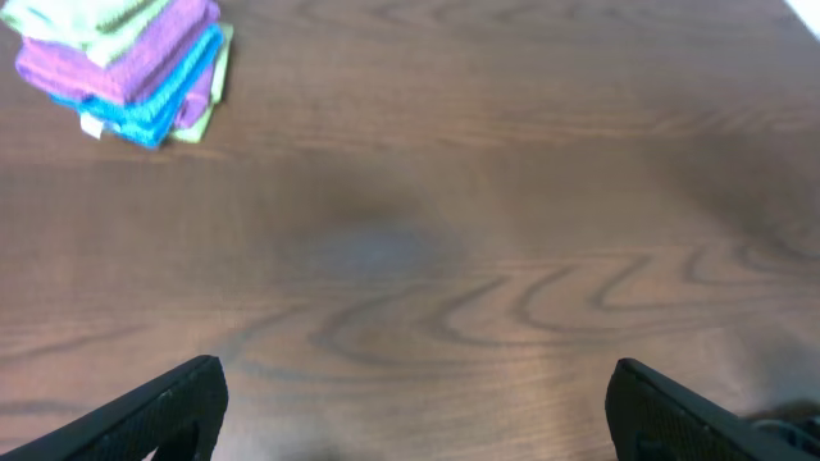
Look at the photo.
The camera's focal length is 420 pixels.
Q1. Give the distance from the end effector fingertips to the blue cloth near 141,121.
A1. about 42.9 cm

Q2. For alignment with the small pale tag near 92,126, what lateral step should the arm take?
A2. left by 29.9 cm

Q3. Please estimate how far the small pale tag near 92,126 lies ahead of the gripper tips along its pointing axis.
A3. about 31.7 cm

